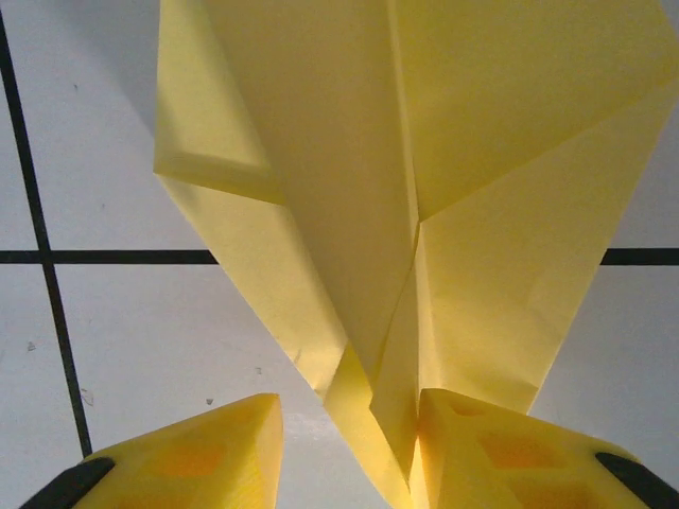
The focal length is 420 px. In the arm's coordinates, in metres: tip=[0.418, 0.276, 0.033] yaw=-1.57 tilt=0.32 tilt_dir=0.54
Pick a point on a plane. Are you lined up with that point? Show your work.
Plane: at (424, 160)
Going straight down, the gripper lands at: (356, 386)
Offset right in the picture: about 0.017 m
Offset up in the picture: about 0.055 m
Picture right, in the arm's axes = (cos(yaw), sin(yaw)) = (cos(-1.57), sin(-1.57)) = (0.001, -1.000)
Picture up, in the arm's axes = (-sin(yaw), cos(yaw)) = (1.000, 0.001)
Move = offset right * picture right + offset up * picture up = 0.017 * (0.001, -1.000) + 0.055 * (1.000, 0.001) = (0.055, -0.017) m
Goal = tip + move = (0.418, 0.276) + (0.055, -0.017) = (0.473, 0.259) m
Length of the move = sqrt(0.055^2 + (-0.017)^2) = 0.058 m
Lined up (within 0.02 m)? 0.058 >= 0.02, so no
